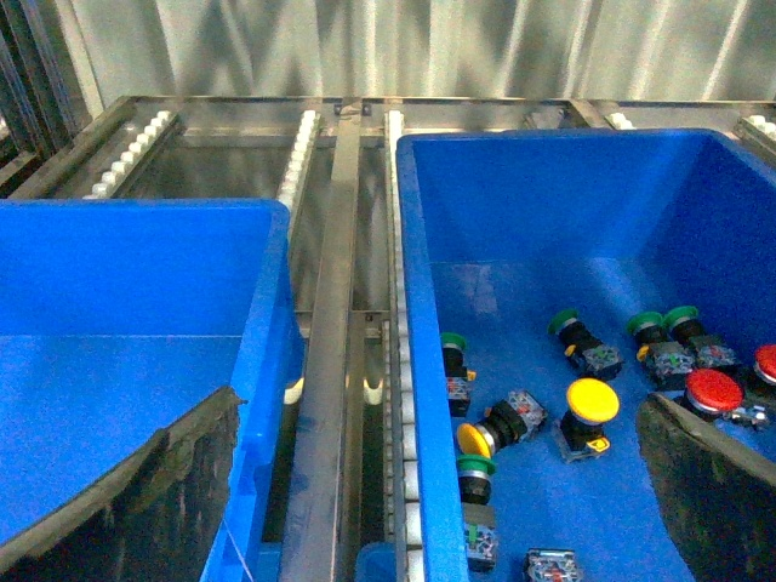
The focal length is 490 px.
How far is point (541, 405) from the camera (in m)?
0.467
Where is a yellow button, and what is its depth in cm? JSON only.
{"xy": [593, 401], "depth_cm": 38.0}
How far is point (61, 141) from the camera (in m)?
0.879
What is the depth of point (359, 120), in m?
0.955
